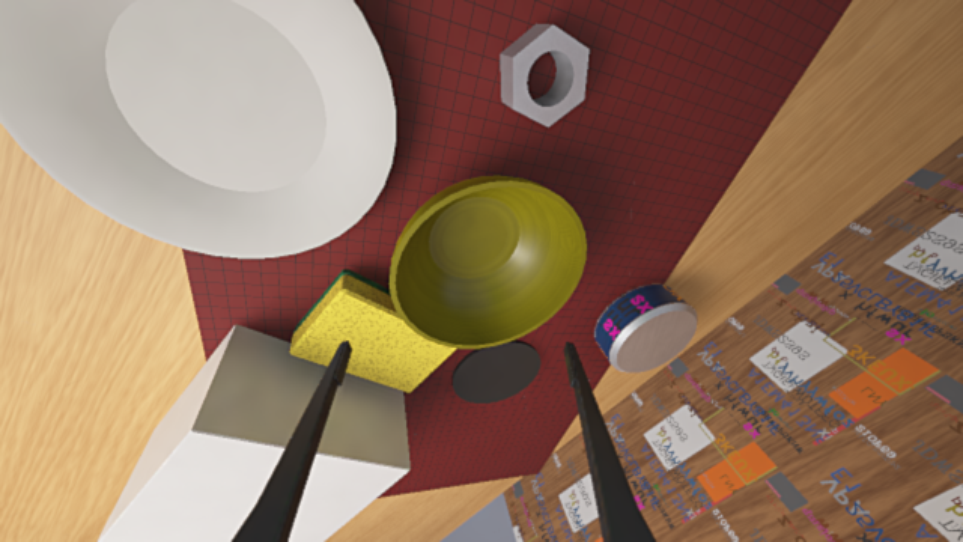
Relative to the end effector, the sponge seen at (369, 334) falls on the left.
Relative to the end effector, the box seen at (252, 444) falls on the left.
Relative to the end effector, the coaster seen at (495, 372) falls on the right.
